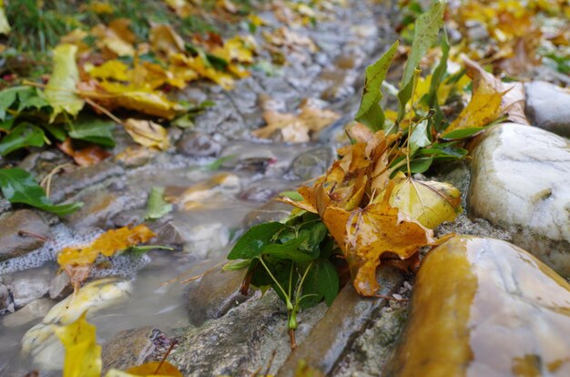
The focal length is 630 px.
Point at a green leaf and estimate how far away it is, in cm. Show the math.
Pixel: (374, 91)
Edge pixels: (366, 126), (396, 41)
Span in pixels = sqrt((396 - 366)^2 + (126 - 41)^2) = 90 px
True span: about 10.2 cm
Distance = focal length * true span / span in pixels = 630 * 10.2 / 90 = 71.4 cm
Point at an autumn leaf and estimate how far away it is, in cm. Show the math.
Pixel: (373, 239)
Edge pixels: (336, 241), (432, 234)
Span in pixels = sqrt((432 - 336)^2 + (241 - 234)^2) = 96 px
True span: about 9.0 cm
Distance = focal length * true span / span in pixels = 630 * 9.0 / 96 = 59.1 cm
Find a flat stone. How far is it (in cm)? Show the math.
Pixel: (132, 348)
Edge pixels: (102, 359), (166, 336)
Span in pixels = sqrt((166 - 102)^2 + (359 - 336)^2) = 68 px
True span: about 6.8 cm
Distance = focal length * true span / span in pixels = 630 * 6.8 / 68 = 63.0 cm
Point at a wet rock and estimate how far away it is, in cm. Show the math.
Pixel: (66, 315)
Edge pixels: (25, 356), (120, 280)
Span in pixels = sqrt((120 - 25)^2 + (356 - 280)^2) = 122 px
True span: about 14.1 cm
Distance = focal length * true span / span in pixels = 630 * 14.1 / 122 = 72.8 cm
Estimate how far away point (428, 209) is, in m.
0.642
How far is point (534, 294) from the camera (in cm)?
50.7
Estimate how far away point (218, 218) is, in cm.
94.8
